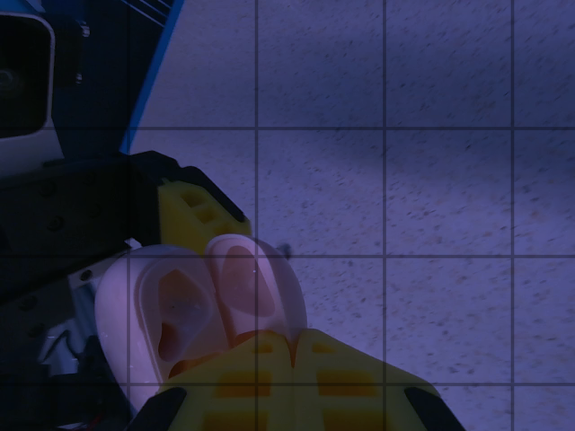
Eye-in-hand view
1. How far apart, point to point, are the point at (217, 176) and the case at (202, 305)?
approx 33.9 cm
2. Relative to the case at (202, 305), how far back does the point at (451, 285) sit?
12.4 cm, approximately.
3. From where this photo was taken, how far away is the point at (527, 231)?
The depth is 19.5 cm.
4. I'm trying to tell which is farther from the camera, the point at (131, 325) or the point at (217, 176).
The point at (217, 176).
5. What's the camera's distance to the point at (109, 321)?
Close to 8.3 cm.
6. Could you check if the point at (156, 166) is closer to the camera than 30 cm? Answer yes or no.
yes
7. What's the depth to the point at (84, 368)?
The depth is 47.1 cm.
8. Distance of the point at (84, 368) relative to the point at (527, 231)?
That's roughly 53.2 cm.
